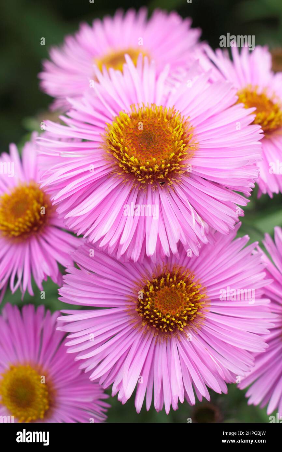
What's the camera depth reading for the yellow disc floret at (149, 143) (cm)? Around 14.0 centimeters.
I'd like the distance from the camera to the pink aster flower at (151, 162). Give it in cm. Around 13.7 centimeters.
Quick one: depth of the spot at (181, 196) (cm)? Around 13.3 centimeters.
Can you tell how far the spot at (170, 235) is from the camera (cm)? Around 12.7 centimeters.
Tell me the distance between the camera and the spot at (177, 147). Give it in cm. Around 13.9 centimeters.
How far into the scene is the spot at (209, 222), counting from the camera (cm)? Around 12.8 centimeters.
